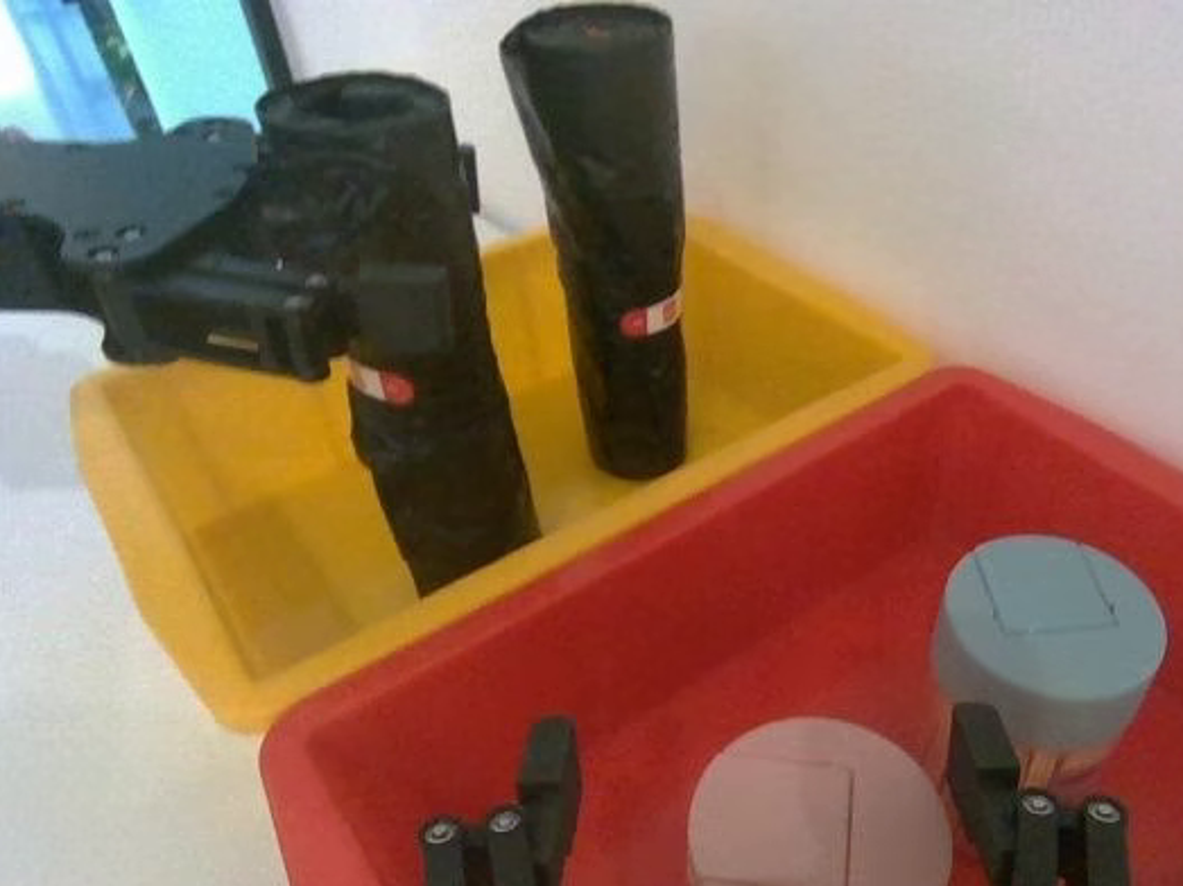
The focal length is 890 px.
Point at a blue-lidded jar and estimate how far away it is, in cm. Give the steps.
Position in the image: (1050, 636)
Opposite edges: (944, 592), (1146, 693)
Span in pixels = sqrt((1146 - 944)^2 + (693 - 592)^2) = 226 px
Actual span: about 4.6 cm
Depth = focal length * actual span / span in pixels = 890 * 4.6 / 226 = 18.1 cm
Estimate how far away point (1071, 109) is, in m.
0.248
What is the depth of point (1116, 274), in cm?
25.9
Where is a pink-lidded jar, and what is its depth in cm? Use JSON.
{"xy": [815, 828], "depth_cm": 15.9}
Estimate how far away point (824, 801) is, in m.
0.163
